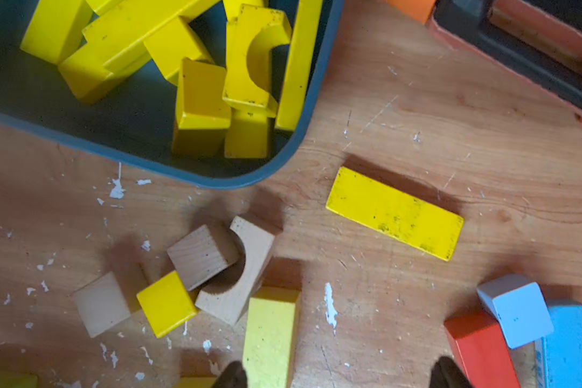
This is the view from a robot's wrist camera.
Input: Find the depth of the short yellow block at x=408, y=219. (in mm) Digits only.
Output: 244
Input: How big is the short yellow block at x=408, y=219 along its longest side, in mm? Digits only.
Output: 90
Input: Hey, how wide's the short yellow block at x=408, y=219, in mm? Digits only.
Output: 29
